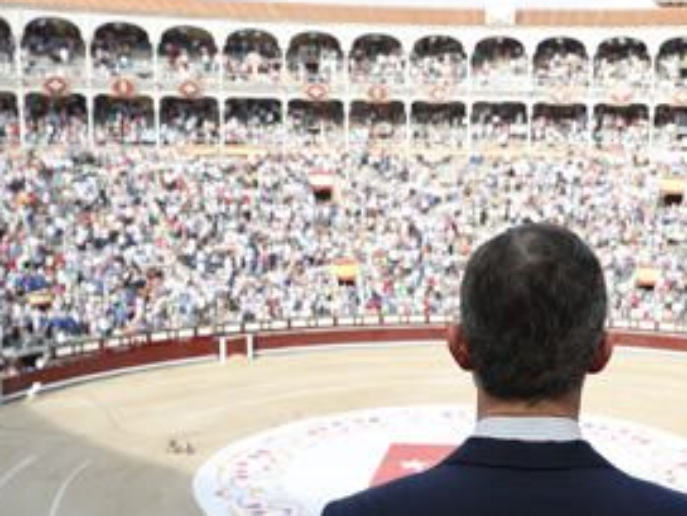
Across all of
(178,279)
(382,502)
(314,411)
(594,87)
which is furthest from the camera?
(594,87)

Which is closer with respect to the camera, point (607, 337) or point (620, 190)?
point (607, 337)

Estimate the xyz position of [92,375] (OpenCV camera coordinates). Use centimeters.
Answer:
(-669, 319, 3398)

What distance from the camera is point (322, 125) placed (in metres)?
53.4

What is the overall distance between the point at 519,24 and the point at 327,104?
8939mm

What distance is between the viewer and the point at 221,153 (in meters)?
50.4

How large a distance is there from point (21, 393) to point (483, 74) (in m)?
28.3

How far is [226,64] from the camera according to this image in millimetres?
54159

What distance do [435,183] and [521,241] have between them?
153ft

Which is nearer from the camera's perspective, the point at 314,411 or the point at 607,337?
the point at 607,337

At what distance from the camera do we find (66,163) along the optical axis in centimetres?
4721

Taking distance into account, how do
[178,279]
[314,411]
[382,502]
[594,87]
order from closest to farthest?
[382,502] → [314,411] → [178,279] → [594,87]

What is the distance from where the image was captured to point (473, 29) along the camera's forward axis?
173 feet

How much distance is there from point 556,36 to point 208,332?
22.5 m

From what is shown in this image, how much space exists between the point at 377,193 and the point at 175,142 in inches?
352

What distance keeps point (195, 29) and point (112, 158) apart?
339 inches

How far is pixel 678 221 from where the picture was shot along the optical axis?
44.0 metres

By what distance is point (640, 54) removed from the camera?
5361cm

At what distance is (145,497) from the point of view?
22750 millimetres

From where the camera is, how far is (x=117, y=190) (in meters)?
45.7

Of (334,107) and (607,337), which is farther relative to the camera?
(334,107)

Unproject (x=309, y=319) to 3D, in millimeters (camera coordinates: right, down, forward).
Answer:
(-1067, 2002, 39975)

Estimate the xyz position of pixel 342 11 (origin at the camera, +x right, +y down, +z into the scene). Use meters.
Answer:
(0.03, -10.44, 53.66)
